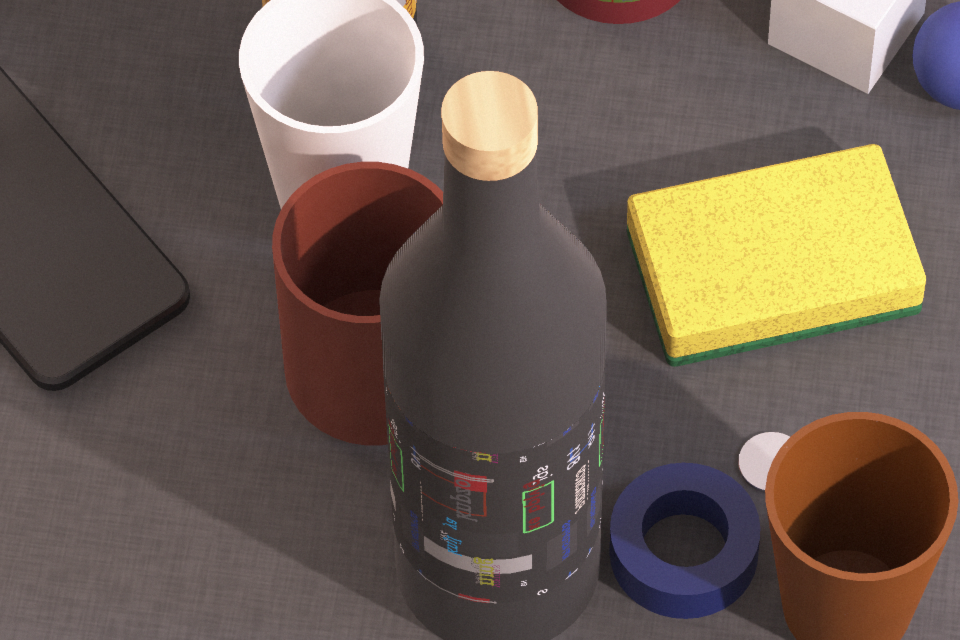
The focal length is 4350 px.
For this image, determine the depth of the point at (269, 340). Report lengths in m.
Somewhere near 1.66 meters.
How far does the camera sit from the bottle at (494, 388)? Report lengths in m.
Close to 1.43 meters.
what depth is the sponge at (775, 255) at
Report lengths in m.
Roughly 1.65 meters.
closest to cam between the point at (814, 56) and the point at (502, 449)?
That would be the point at (502, 449).
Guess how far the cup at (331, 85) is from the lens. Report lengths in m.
Roughly 1.67 meters.
